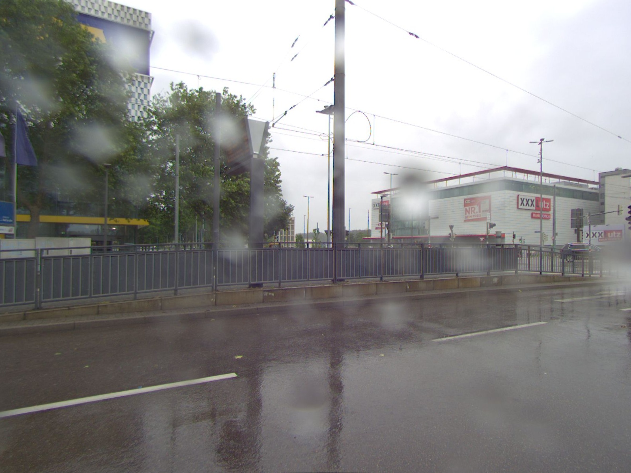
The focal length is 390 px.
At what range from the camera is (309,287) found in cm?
878

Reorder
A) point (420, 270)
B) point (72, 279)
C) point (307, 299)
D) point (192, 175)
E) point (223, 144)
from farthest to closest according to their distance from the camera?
point (192, 175) > point (420, 270) > point (223, 144) > point (307, 299) > point (72, 279)

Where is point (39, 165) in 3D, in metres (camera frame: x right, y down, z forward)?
(-22.39, -5.51, 32.33)

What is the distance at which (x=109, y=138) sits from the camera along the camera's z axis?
96.4 ft

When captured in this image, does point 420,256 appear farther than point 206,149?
No

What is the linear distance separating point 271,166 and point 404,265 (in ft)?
101

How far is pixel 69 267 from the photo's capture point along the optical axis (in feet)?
21.9

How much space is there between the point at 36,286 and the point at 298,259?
479 centimetres

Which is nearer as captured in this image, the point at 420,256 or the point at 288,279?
the point at 288,279

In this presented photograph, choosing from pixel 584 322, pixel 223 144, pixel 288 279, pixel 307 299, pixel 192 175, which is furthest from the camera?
pixel 192 175

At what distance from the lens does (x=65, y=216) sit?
156ft

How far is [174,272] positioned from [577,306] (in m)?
15.1

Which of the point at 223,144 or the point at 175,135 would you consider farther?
the point at 223,144

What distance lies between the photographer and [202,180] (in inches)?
1408

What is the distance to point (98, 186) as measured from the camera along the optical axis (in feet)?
112

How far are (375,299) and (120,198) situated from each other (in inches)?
1162

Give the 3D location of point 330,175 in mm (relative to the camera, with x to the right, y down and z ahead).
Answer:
(383, -1462, 9787)

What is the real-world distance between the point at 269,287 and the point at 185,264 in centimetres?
176

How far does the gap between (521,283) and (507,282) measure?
48cm

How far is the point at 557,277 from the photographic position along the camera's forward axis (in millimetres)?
13823

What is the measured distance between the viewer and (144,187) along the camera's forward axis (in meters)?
35.5

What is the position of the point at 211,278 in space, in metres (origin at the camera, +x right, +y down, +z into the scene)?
(-2.08, 0.82, 7.87)

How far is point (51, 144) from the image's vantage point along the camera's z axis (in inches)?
1341
